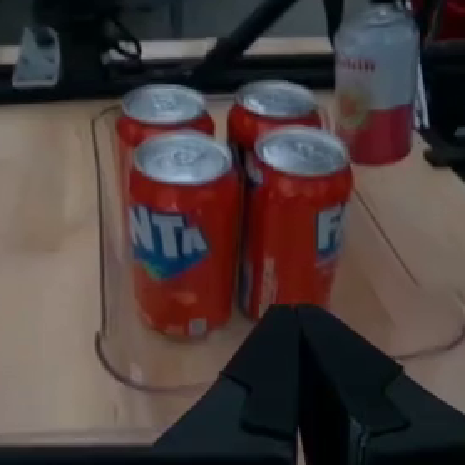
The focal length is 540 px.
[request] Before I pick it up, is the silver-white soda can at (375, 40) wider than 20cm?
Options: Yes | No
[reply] No
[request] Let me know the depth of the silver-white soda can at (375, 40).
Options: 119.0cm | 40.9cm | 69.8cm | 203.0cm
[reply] 40.9cm
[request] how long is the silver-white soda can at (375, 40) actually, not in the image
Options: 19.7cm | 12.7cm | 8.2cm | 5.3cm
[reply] 12.7cm
